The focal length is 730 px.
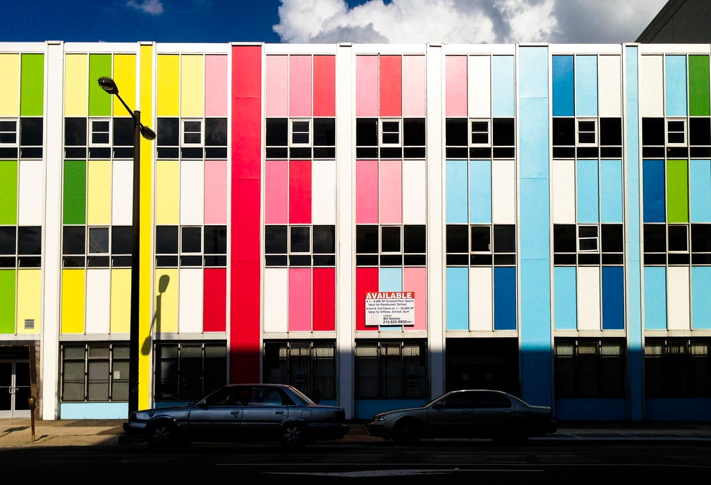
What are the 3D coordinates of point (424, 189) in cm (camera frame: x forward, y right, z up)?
(2492, 236, 182)

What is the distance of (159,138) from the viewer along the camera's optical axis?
81.8 feet

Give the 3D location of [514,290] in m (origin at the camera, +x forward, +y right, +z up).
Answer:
(24.61, 5.38, -1.63)

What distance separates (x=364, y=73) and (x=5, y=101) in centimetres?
1230

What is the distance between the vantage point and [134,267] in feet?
61.4

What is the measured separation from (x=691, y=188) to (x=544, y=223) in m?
5.15

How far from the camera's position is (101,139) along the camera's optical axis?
81.7ft

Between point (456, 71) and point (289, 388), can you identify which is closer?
point (289, 388)

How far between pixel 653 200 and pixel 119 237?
18.1 m

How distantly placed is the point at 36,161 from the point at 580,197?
18527 millimetres

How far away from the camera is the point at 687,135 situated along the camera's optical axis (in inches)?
987

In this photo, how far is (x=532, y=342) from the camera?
24484 mm

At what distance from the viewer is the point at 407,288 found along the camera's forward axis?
969 inches

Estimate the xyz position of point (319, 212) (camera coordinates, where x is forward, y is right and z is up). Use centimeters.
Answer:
(2486, -124, 101)

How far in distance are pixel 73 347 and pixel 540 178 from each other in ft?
55.0

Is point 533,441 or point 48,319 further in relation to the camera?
point 48,319

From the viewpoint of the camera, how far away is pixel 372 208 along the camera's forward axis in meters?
24.9

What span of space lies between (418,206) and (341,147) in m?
3.33

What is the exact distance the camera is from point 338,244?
2467 centimetres

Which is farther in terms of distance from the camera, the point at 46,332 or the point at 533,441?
the point at 46,332

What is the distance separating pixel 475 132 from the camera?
2517 centimetres
